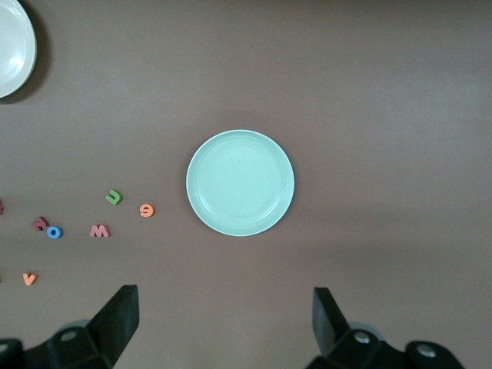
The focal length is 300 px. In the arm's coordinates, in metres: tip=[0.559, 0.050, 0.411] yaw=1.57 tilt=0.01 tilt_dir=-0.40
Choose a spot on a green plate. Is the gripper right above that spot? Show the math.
Green plate: at (240, 182)
Going straight down, the gripper lands at: (241, 190)
Error right in the picture ≈ -0.002 m
Error up in the picture ≈ 0.015 m
Picture right, in the arm's axes = (cos(yaw), sin(yaw)) = (cos(1.57), sin(1.57)) = (0.001, 1.000)
Picture up, in the arm's axes = (-sin(yaw), cos(yaw)) = (-1.000, 0.001)
Move = error right × picture right + error up × picture up = -0.002 × (0.001, 1.000) + 0.015 × (-1.000, 0.001) = (-0.015, -0.002) m
Goal = tip + move = (0.559, 0.050) + (-0.015, -0.002) = (0.544, 0.048) m
Distance to move = √((-0.015)² + (-0.002)²) = 0.015 m
Lined up (within 0.02 m)? 0.015 < 0.02, so yes
